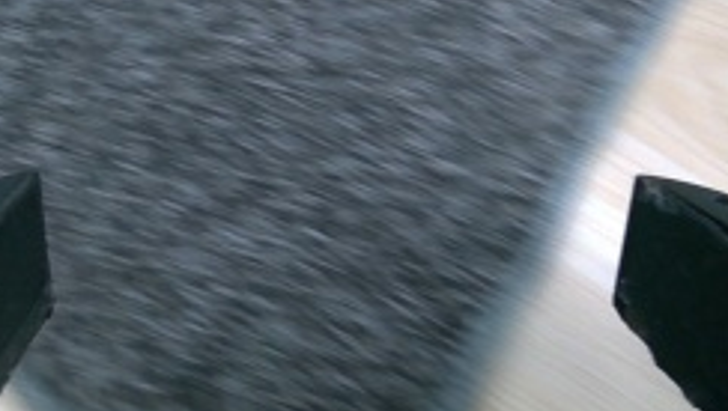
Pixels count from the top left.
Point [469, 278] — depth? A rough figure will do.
approx. 145 mm

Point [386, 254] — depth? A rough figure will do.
approx. 145 mm

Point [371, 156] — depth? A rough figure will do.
approx. 154 mm

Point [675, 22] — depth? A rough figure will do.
approx. 179 mm

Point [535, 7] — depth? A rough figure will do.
approx. 177 mm

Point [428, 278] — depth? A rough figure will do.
approx. 144 mm

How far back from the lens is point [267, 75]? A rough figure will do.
approx. 159 mm

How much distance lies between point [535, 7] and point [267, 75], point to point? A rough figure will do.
approx. 75 mm

